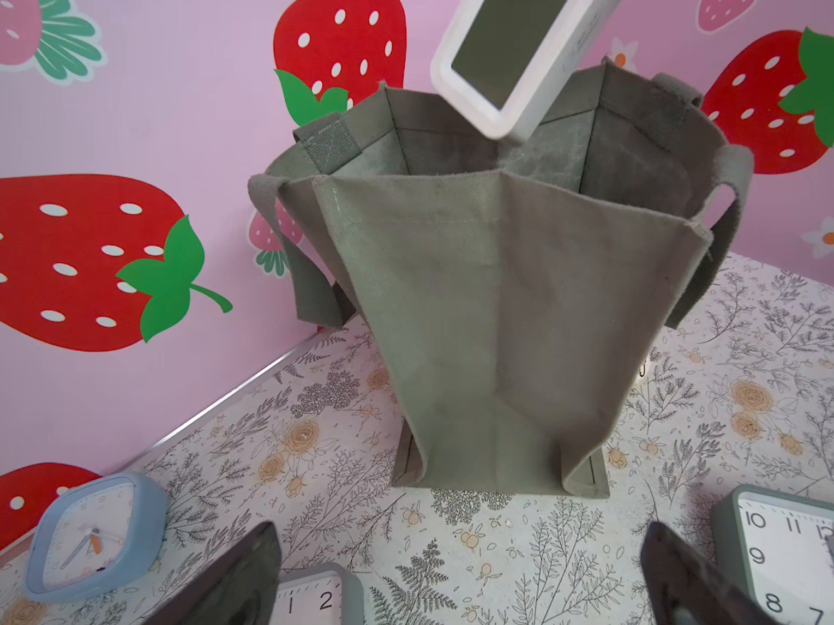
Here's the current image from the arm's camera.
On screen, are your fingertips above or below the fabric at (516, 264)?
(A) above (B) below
B
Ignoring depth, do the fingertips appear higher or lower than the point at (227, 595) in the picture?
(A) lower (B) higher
B
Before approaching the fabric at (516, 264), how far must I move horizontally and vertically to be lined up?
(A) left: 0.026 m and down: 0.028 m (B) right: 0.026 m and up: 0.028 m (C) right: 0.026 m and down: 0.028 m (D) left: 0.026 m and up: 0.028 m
B
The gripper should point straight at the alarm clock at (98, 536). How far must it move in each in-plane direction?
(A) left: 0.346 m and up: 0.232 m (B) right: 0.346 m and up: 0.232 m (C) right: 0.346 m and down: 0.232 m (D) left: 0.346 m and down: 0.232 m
D
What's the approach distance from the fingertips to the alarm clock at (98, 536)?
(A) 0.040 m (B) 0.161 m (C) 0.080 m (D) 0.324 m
B
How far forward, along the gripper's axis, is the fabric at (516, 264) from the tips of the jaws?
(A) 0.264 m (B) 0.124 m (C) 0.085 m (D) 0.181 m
B
